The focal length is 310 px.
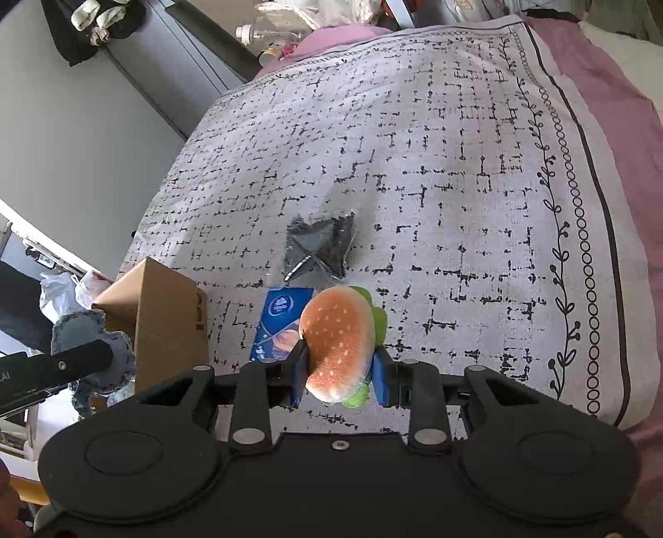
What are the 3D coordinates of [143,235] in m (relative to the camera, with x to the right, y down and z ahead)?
(-0.379, -0.072, 0.506)

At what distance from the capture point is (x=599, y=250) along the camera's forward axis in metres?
0.192

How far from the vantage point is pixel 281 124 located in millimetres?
473

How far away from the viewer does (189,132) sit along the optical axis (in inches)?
60.12

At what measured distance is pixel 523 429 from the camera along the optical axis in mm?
52

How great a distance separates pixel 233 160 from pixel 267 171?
0.122 metres

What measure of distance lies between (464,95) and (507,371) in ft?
1.074

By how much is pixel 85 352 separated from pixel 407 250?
248 mm

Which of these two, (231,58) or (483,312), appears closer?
(483,312)

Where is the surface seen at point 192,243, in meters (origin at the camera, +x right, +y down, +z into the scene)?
(-0.221, -0.044, 0.424)

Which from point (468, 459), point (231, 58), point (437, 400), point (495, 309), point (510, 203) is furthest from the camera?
point (231, 58)

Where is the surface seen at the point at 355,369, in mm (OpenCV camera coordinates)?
(6, 39, 122)

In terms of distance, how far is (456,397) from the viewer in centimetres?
8.3

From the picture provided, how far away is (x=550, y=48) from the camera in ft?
1.034

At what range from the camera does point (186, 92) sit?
1249 millimetres

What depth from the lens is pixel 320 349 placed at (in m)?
0.129

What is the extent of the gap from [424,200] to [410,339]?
13.0 cm

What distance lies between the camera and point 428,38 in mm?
424

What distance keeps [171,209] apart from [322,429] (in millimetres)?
476

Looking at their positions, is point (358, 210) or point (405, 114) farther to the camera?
point (405, 114)

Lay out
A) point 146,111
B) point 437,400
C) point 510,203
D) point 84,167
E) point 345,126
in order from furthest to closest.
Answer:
point 146,111 > point 84,167 > point 345,126 > point 510,203 > point 437,400

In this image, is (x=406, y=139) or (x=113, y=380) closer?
(x=113, y=380)

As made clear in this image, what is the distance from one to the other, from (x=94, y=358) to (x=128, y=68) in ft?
5.863
